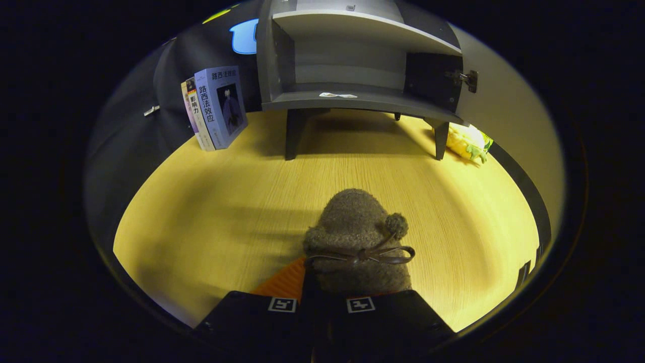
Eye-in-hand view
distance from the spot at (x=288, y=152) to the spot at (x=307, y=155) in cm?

3.9

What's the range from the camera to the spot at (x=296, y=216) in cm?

20.4

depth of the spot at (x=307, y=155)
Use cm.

30.9

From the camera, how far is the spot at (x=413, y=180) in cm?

25.2

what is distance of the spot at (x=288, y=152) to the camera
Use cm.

28.8

